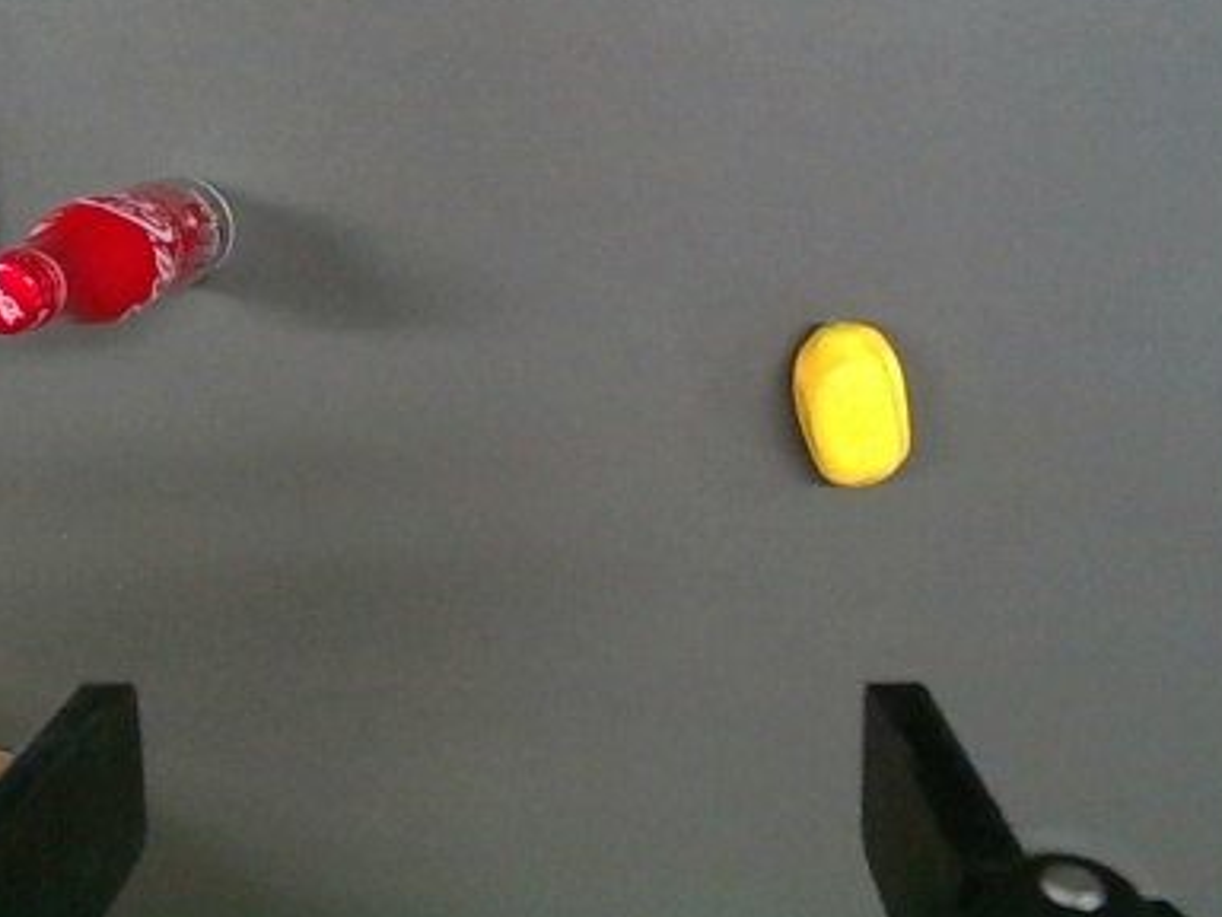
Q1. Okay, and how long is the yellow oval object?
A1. It's about 78 mm long.

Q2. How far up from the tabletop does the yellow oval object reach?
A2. It stands 44 mm high.

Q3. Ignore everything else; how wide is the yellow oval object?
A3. Probably around 51 mm.

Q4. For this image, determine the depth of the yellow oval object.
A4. It's about 568 mm away.

